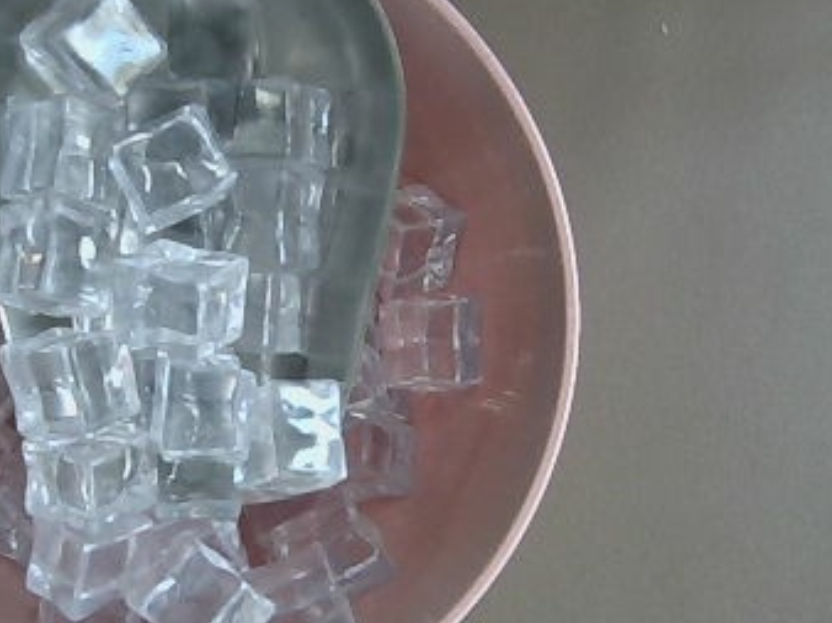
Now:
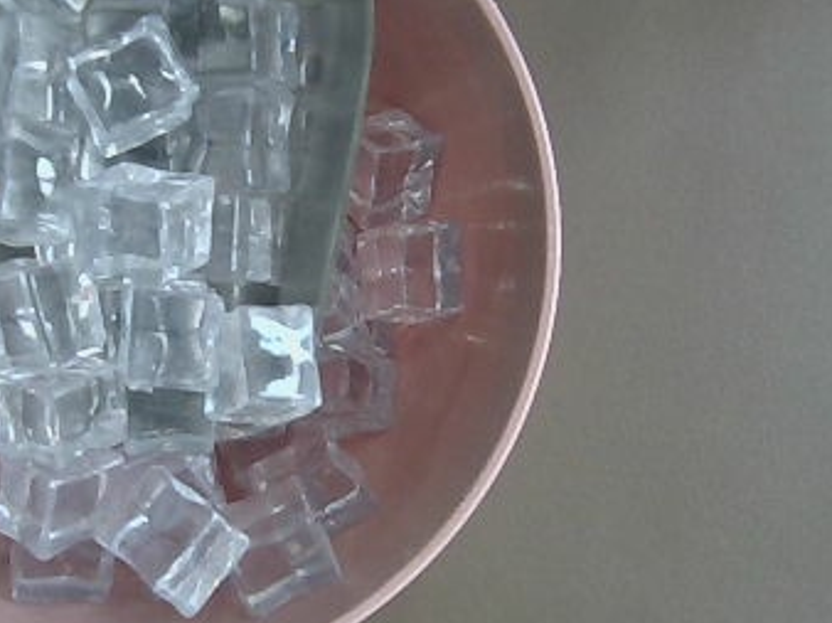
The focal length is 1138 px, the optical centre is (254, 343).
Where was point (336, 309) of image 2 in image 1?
[359, 379]
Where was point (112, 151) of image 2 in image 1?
[151, 229]
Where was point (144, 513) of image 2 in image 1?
[172, 577]
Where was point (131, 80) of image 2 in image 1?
[172, 164]
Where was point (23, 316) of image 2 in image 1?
[61, 385]
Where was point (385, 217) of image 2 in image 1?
[407, 289]
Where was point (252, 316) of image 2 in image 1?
[282, 389]
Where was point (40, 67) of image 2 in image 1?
[84, 144]
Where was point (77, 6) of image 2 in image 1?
[120, 89]
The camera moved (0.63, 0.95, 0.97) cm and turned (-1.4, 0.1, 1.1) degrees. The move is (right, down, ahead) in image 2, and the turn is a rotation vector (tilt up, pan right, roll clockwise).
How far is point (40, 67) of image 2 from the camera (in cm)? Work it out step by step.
Match in image 1: (84, 144)
Lens distortion: small
With the camera's turn undone = (84, 144) rotated by (1.4, -0.1, -1.1) degrees = (77, 119)
Disparity in y = 119 - 67 = 52 px
Pixels from centre = 119 - 343 = -224 px
Depth = (focal length · move down - pixels from centre · move ahead) / disparity = (1138 · 0.95 - (-224) · 0.97) / 52 = (1081.1 - (-217.28)) / 52 = 1298.38 / 52 = 25.0 cm
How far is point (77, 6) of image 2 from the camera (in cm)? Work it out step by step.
Match in image 1: (120, 89)
Lens distortion: small
With the camera's turn undone = (120, 89) rotated by (1.4, -0.1, -1.1) degrees = (112, 62)
Disparity in y = 62 - 6 = 56 px
Pixels from centre = 62 - 343 = -281 px
Depth = (focal length · move down - pixels from centre · move ahead) / disparity = (1138 · 0.95 - (-281) · 0.97) / 56 = (1081.1 - (-272.57)) / 56 = 1353.67 / 56 = 24.2 cm
